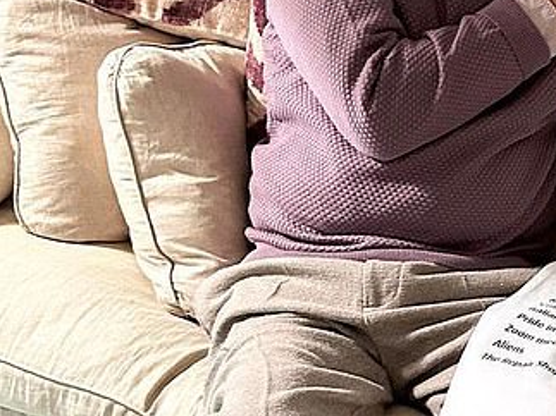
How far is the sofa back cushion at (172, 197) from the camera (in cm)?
181.0
